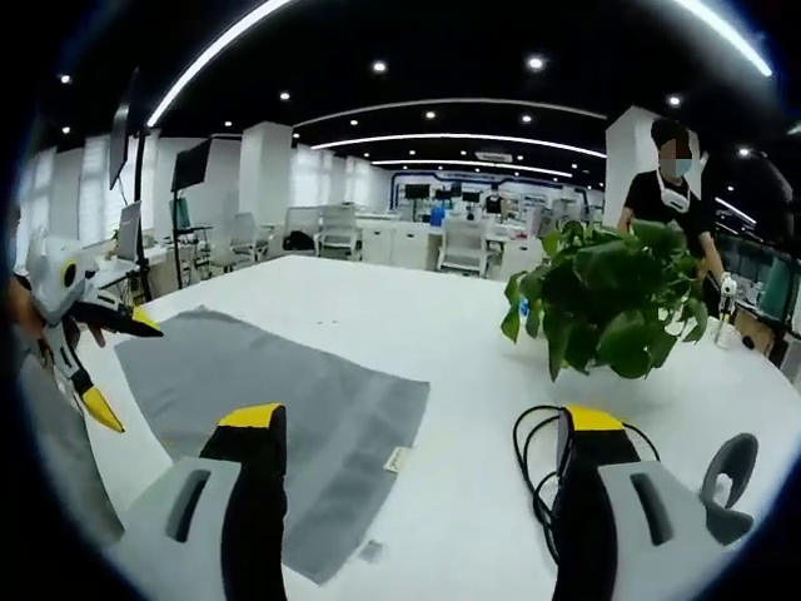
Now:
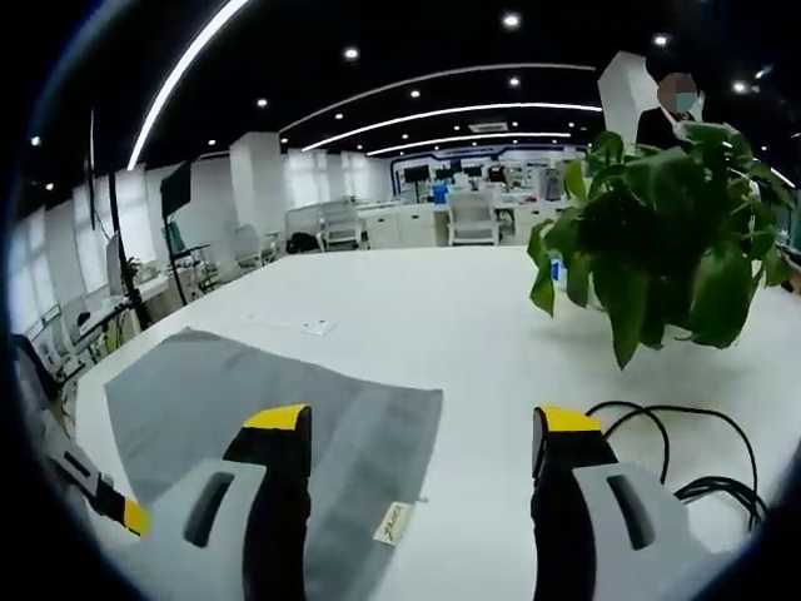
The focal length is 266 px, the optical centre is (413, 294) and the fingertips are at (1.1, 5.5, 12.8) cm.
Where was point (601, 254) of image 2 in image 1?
[556, 304]
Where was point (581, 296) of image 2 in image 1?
[534, 330]
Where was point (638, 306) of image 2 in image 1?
[566, 341]
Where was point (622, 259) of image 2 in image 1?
[570, 309]
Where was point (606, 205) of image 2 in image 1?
[565, 272]
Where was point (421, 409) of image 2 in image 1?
[415, 392]
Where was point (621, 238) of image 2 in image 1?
[572, 295]
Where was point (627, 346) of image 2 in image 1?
[556, 368]
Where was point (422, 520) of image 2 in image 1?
[414, 459]
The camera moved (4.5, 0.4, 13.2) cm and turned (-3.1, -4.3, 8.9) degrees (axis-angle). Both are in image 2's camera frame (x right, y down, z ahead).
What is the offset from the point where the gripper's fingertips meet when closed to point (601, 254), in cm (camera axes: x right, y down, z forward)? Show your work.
Same point in image 1: (556, 304)
Lens distortion: too large to triangulate
Estimated depth ≈ 21.8 cm
Right of the camera ≈ 19.0 cm
Down from the camera ≈ -4.0 cm
From the fingertips = (right, down, depth) - fingertips = (19.0, -4.0, 21.8) - (1.1, 5.5, 12.8) = (17.9, -9.5, 9.0) cm
Between the fingers? no
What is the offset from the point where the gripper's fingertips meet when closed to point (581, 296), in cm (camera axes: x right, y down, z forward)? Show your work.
Same point in image 1: (534, 330)
Lens distortion: too large to triangulate
Estimated depth ≈ 24.3 cm
Right of the camera ≈ 17.9 cm
Down from the camera ≈ 0.2 cm
From the fingertips = (right, down, depth) - fingertips = (17.9, 0.2, 24.3) - (1.1, 5.5, 12.8) = (16.8, -5.3, 11.5) cm
Between the fingers? no
